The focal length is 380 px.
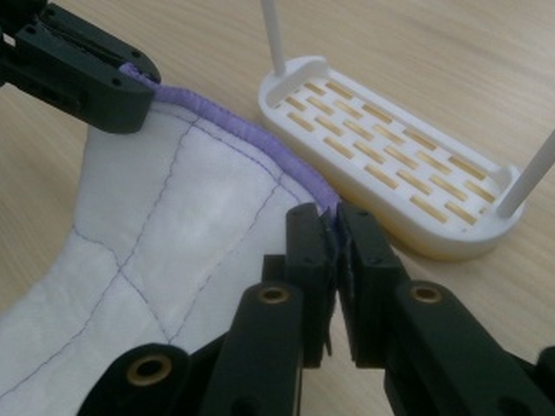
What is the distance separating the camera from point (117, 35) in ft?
1.064

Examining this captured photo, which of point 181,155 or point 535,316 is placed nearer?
point 181,155

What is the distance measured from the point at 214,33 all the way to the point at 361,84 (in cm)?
13.4

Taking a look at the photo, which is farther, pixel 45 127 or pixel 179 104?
pixel 45 127

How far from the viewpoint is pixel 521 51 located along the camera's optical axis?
265 mm

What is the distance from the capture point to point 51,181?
0.250 m

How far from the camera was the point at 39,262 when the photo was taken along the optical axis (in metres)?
0.221

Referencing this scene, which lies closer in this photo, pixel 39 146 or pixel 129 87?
pixel 129 87

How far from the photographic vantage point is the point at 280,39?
21.9 centimetres

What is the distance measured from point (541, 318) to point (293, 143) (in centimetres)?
15.5

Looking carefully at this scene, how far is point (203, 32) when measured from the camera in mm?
314

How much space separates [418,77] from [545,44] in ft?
0.327

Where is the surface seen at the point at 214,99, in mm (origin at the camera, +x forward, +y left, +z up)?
(272, 45, 78)

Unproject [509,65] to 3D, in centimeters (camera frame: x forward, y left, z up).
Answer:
(26.0, -16.4, 10.2)

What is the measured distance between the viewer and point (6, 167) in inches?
10.28

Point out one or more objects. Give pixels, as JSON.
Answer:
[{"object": "cloth", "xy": [176, 234]}]

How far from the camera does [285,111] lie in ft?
0.790

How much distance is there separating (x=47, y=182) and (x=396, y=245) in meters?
0.222
